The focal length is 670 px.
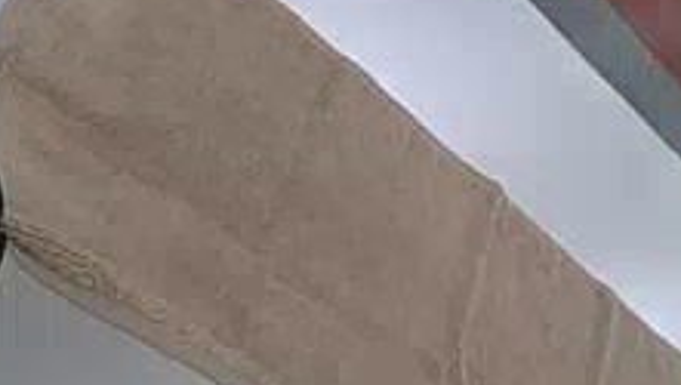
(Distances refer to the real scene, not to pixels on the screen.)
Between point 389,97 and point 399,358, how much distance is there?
191 mm

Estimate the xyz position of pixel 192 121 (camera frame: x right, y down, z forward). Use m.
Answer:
(-0.088, -0.042, 0.388)

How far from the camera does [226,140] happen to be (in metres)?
0.40

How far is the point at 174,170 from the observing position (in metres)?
0.38

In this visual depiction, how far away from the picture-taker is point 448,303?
519mm

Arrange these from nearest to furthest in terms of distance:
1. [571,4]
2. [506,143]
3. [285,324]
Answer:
1. [285,324]
2. [506,143]
3. [571,4]

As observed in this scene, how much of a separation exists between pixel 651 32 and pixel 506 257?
2.70m

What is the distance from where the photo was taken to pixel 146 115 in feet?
1.21

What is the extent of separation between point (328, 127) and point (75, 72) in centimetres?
18.0

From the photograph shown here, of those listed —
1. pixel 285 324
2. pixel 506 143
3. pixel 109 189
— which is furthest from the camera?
pixel 506 143

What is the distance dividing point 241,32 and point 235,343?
19.5 cm

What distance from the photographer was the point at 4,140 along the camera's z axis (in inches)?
12.18

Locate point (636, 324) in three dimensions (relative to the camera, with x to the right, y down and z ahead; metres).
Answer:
(0.286, 0.132, 0.706)

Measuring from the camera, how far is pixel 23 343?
0.982 ft

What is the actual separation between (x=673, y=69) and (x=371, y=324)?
2.97m

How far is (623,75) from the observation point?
271.8 centimetres

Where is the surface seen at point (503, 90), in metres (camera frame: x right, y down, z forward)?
(0.139, -0.088, 0.619)

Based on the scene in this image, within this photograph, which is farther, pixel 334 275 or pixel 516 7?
pixel 516 7

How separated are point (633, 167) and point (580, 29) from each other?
6.356 ft

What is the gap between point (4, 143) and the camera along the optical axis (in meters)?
0.31

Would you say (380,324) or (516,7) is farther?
(516,7)

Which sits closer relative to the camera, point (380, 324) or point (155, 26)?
point (155, 26)

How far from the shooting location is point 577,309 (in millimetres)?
643
